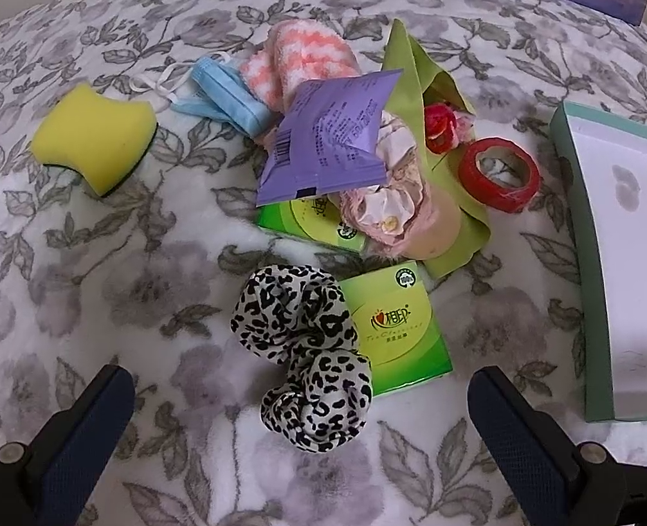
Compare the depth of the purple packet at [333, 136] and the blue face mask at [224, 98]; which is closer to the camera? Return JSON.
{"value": "purple packet"}

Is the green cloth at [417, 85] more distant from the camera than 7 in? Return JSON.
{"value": true}

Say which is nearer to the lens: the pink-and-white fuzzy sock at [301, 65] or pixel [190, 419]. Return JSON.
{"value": "pixel [190, 419]"}

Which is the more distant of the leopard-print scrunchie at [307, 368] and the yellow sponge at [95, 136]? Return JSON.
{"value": "yellow sponge"}

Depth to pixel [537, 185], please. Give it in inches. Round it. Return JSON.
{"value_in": 9}

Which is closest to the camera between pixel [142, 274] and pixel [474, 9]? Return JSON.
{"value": "pixel [142, 274]"}

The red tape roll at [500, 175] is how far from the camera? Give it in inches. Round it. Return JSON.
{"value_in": 10}

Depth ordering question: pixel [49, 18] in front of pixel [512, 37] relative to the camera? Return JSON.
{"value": false}

